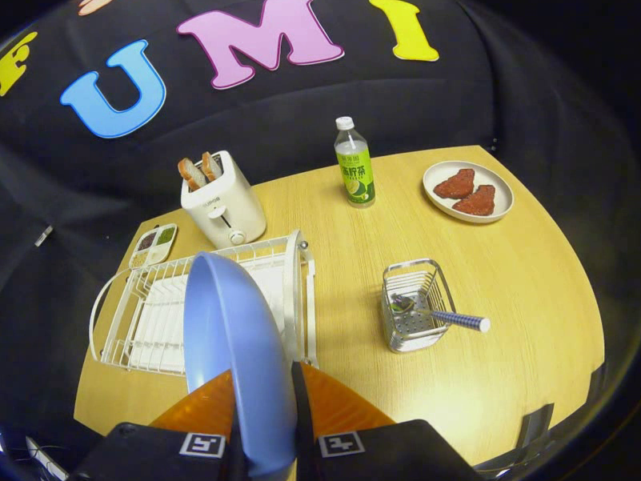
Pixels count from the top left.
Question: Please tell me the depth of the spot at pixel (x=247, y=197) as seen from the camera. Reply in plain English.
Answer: Relative to the camera, the spot at pixel (x=247, y=197) sits at a depth of 47.9 centimeters.

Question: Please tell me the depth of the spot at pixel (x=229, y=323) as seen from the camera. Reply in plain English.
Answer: Relative to the camera, the spot at pixel (x=229, y=323) sits at a depth of 9.4 centimeters.

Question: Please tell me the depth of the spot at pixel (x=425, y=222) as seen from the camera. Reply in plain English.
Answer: Relative to the camera, the spot at pixel (x=425, y=222) sits at a depth of 46.8 centimeters.

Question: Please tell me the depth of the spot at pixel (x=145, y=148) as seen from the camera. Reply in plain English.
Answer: Relative to the camera, the spot at pixel (x=145, y=148) sits at a depth of 59.2 centimeters.

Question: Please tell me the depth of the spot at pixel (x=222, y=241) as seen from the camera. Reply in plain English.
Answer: Relative to the camera, the spot at pixel (x=222, y=241) sits at a depth of 50.1 centimeters.

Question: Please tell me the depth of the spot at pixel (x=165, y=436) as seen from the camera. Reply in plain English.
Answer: Relative to the camera, the spot at pixel (x=165, y=436) sits at a depth of 4.8 centimeters.

